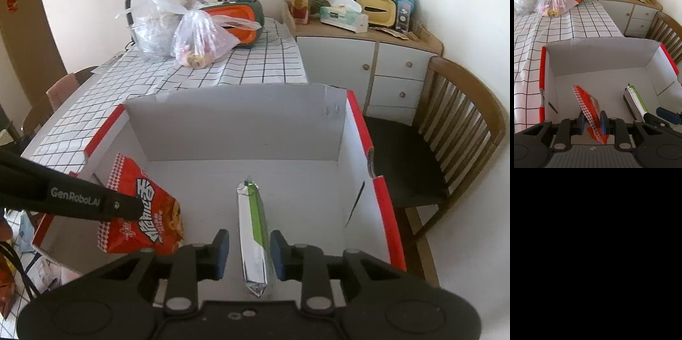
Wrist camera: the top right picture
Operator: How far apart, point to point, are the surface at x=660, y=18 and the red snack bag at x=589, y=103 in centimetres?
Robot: 97.1
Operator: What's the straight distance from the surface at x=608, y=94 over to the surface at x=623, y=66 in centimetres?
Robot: 9.3
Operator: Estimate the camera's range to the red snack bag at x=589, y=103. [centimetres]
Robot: 14.6
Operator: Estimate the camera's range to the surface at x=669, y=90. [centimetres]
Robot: 23.4
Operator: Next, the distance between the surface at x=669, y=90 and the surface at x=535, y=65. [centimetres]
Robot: 36.9
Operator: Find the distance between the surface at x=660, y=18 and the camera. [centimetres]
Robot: 70.8
